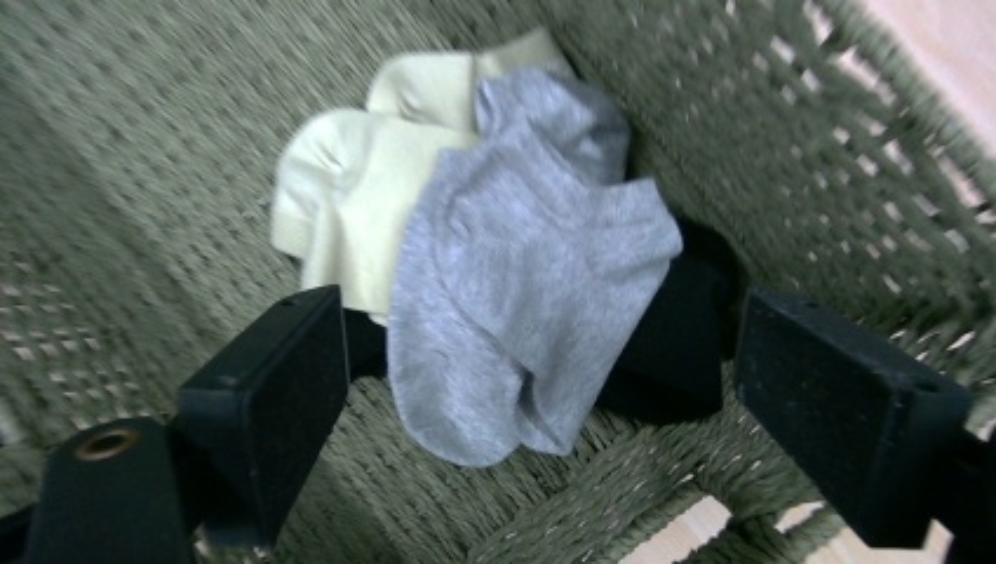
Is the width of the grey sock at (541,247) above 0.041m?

yes

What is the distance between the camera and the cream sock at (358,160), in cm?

about 21.0cm

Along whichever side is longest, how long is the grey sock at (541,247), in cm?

about 14.6cm

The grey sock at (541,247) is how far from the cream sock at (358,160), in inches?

about 3.5in

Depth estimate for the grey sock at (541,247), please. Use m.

about 0.178m

